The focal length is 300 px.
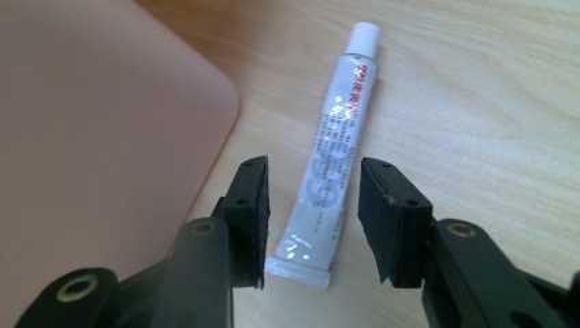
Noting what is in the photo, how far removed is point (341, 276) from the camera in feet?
0.50

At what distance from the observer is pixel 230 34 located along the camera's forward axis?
7.59 inches

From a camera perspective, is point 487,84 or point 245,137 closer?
point 487,84

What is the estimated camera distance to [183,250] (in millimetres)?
64

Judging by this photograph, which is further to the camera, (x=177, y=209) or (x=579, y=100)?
(x=177, y=209)

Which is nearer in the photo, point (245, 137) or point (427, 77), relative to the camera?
point (427, 77)

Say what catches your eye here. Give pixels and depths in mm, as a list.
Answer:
- white tube (335, 156): 146 mm

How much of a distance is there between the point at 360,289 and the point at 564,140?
11.1 cm

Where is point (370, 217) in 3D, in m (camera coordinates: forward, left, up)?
(0.091, -0.025, -0.017)

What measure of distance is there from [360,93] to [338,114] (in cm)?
1.5

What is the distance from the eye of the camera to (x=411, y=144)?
147mm

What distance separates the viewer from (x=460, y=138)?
0.14 meters

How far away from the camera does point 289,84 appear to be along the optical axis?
17.5 centimetres

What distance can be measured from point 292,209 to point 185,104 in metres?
0.08

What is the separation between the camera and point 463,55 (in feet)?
0.47

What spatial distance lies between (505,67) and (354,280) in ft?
0.41

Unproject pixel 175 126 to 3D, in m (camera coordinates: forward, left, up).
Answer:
(0.148, 0.057, 0.019)

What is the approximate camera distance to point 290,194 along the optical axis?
168mm
